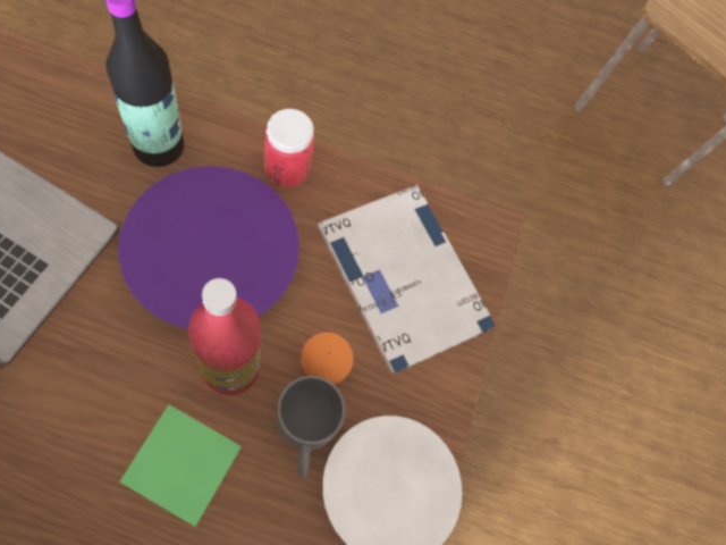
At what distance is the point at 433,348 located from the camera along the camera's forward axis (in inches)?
35.62

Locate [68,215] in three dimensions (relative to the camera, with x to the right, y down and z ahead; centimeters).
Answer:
(-40.9, -8.0, 89.4)

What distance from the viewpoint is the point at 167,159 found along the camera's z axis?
3.090 ft

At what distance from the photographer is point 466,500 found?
1.781 m

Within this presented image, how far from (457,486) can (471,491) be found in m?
1.019

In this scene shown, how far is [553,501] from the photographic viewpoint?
1816 millimetres

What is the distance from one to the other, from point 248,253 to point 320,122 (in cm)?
129.2

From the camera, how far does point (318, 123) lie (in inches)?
83.76

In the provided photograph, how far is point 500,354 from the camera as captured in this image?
6.371 ft

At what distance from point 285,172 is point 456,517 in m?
0.509

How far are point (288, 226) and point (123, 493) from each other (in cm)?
41.0

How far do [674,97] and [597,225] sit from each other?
0.624 meters

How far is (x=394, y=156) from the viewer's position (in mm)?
2126

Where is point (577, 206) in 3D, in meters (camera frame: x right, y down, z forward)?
(0.688, -0.213, 2.161)

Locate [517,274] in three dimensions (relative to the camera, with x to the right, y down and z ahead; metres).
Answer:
(0.471, 0.005, 2.043)

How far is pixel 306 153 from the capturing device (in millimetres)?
901

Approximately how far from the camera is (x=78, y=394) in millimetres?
825
